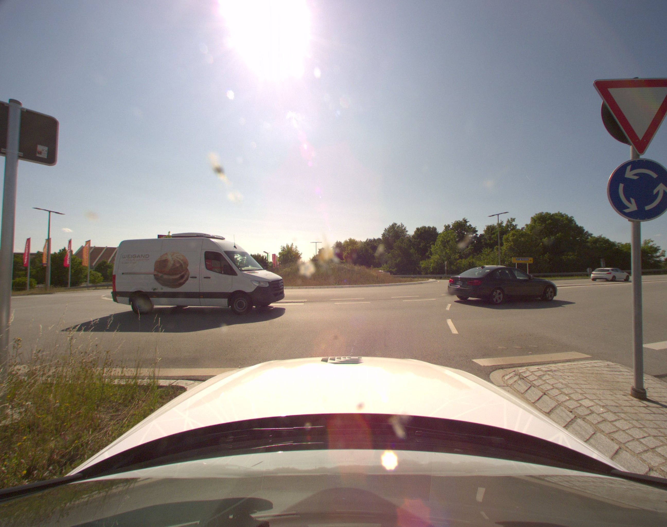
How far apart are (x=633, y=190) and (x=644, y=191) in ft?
0.29

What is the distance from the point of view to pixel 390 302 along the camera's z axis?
33.1 feet

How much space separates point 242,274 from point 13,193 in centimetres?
592

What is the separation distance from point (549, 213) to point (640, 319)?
5950cm

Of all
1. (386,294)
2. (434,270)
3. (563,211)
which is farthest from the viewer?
(563,211)

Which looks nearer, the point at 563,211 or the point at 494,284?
the point at 494,284

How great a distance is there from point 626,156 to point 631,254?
210 feet

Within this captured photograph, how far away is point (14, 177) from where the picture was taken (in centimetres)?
235

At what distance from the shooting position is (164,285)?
837 cm

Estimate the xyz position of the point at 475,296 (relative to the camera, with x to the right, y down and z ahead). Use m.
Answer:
(5.03, 1.23, 9.11)

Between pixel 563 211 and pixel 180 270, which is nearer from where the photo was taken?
pixel 180 270

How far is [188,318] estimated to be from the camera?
7.63 metres

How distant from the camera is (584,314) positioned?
23.6 feet

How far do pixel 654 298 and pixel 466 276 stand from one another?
9157 millimetres

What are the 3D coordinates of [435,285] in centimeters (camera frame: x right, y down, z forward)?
(734, 173, 1874)

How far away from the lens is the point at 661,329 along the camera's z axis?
5460 mm

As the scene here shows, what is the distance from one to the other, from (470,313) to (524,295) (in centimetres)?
381

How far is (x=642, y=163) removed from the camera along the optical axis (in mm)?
2428

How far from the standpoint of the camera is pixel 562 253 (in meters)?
48.2

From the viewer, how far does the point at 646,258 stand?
4486cm

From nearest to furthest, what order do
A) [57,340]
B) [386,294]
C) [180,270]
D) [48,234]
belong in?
[57,340]
[180,270]
[386,294]
[48,234]

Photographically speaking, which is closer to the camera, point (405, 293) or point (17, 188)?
point (17, 188)

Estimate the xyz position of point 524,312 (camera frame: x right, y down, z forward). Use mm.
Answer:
(5732, 1511, 7667)
